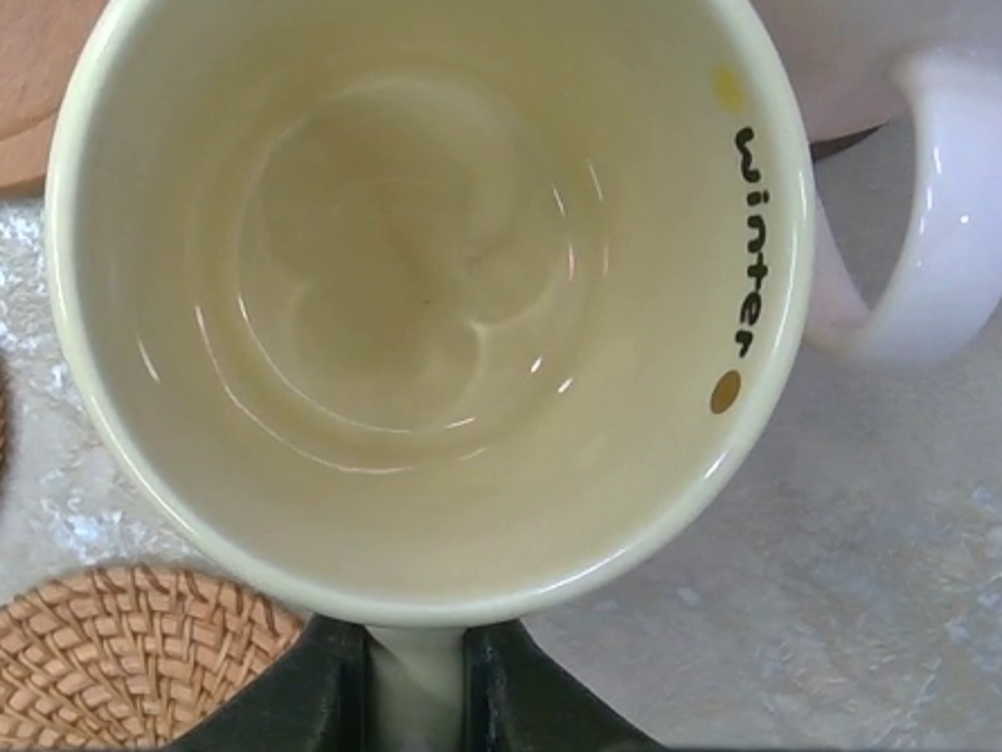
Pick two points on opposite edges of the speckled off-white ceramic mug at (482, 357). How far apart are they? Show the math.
Real size ≈ 7.8 cm
Endpoints: (66, 357), (793, 357)
Size in the image = 793 - 66 = 727 px
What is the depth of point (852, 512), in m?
0.203
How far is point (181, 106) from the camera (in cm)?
10.6
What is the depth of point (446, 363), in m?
0.156
